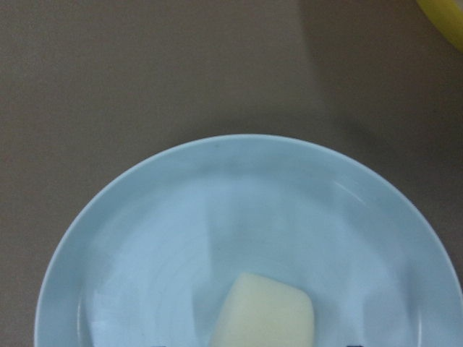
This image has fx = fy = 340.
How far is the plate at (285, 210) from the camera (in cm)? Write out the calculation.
Real size ≈ 15.7 cm
Opposite edges: (61, 241), (438, 241)
Apparent size = 438 - 61 = 377 px
Distance from the camera = focal length × real size / apparent size = 340 × 15.7 / 377 = 14.2 cm
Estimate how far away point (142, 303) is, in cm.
15.9
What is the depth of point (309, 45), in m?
0.156
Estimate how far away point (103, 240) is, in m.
0.153
